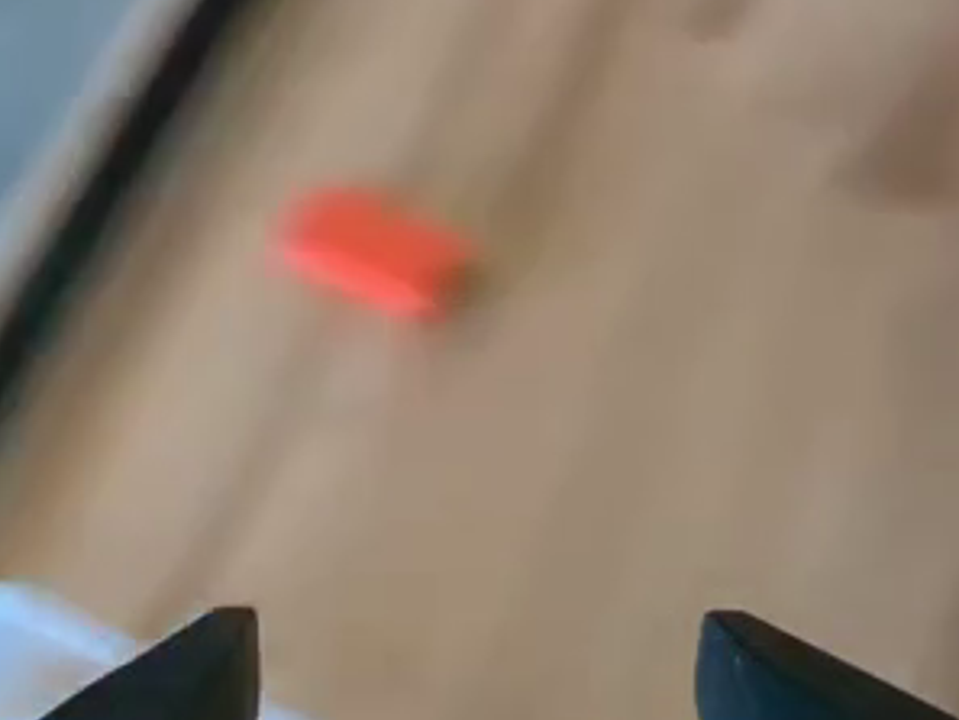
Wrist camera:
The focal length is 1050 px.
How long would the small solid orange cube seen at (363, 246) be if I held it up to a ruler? Looks like 6.6 cm.
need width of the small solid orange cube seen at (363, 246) 3.5 cm, roughly.
